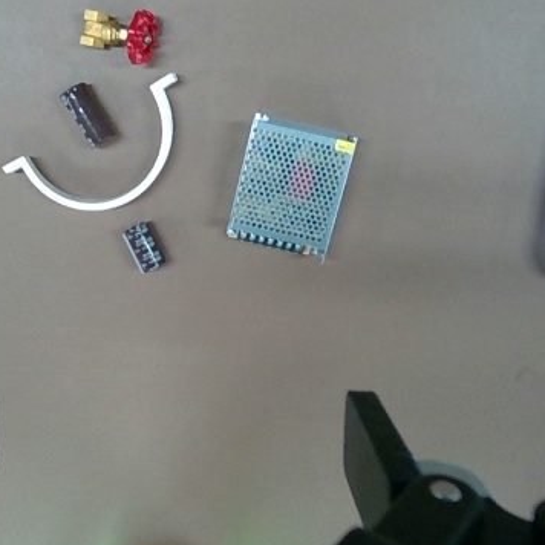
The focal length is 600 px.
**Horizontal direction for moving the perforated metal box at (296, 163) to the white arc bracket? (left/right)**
left

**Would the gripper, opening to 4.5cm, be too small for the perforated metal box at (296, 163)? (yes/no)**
yes

